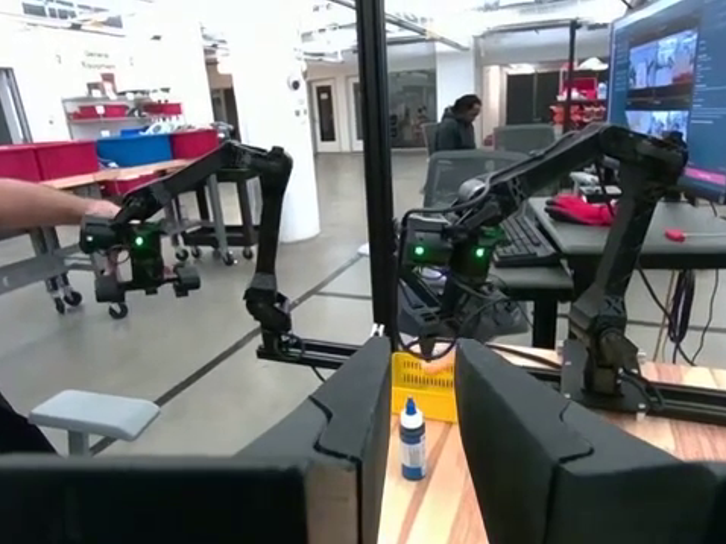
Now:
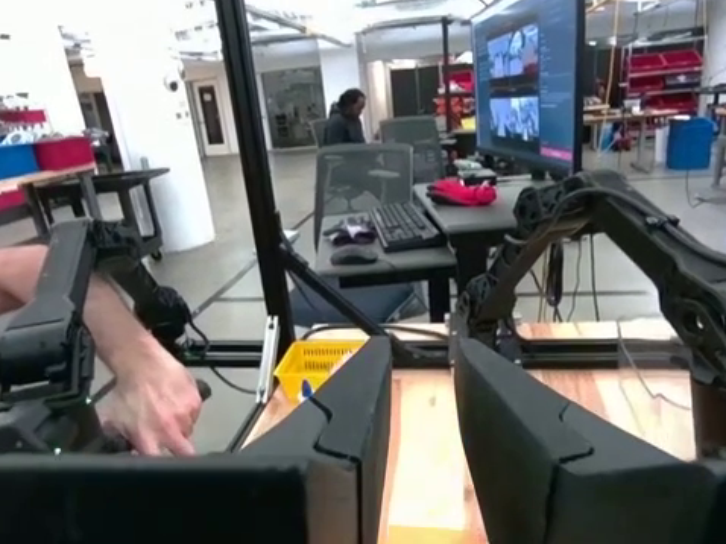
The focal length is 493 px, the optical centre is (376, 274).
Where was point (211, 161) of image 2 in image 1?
[322, 158]
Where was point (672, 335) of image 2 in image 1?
out of view
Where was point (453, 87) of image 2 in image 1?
[574, 95]
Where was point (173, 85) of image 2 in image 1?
[295, 84]
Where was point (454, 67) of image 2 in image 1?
[579, 74]
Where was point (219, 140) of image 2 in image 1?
[331, 138]
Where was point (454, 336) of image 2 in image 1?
[568, 367]
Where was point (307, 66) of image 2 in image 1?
[422, 68]
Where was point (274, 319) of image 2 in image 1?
[379, 328]
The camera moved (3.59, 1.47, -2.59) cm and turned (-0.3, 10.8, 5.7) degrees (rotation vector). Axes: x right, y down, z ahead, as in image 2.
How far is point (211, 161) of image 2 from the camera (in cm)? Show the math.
In image 1: (322, 158)
Lens distortion: small
With the camera's turn undone = (322, 158) rotated by (0.3, -10.8, -5.7) degrees = (213, 161)
Parallax in x = 213 - 211 = 2 px, too small to triangulate
Estimated depth ≈ 543.0 cm
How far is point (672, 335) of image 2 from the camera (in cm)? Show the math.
In image 1: out of view, so can't triangulate
Estimated depth ≈ 89.7 cm
